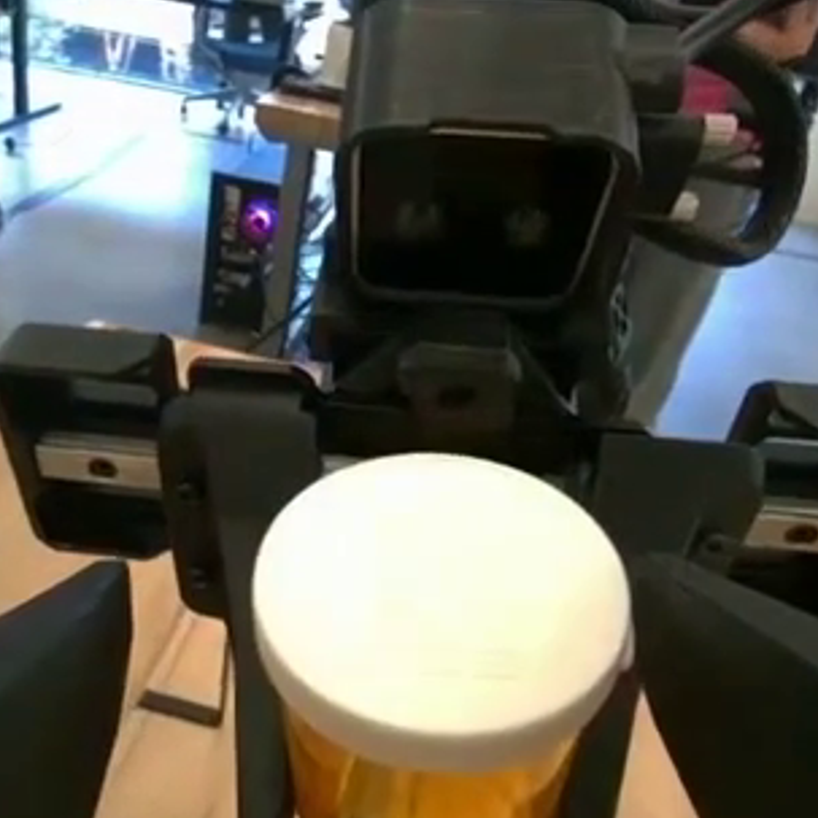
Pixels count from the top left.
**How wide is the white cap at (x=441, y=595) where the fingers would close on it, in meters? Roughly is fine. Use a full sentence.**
The real-world width of the white cap at (x=441, y=595) is close to 0.04 m.

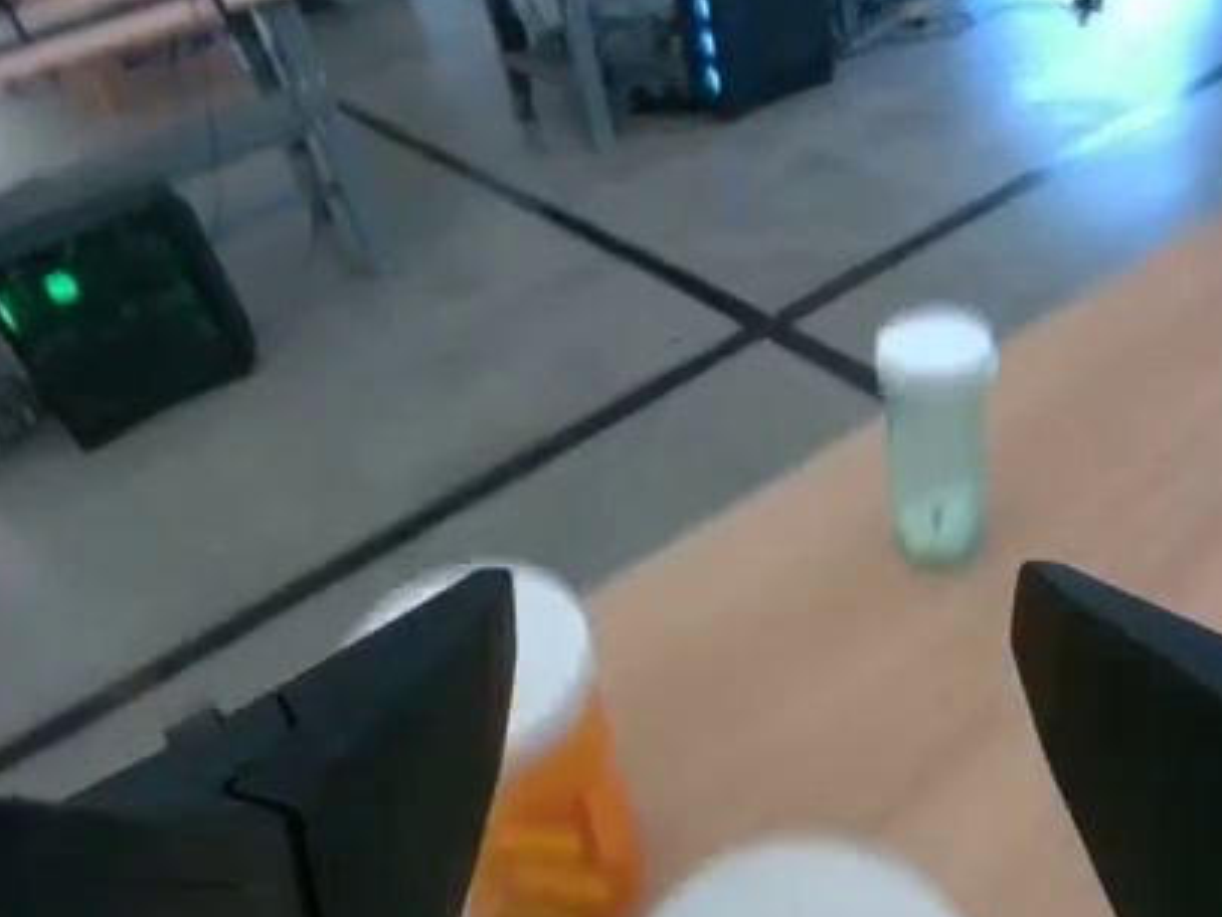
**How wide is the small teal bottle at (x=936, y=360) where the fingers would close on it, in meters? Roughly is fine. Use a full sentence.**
The real-world width of the small teal bottle at (x=936, y=360) is close to 0.02 m.

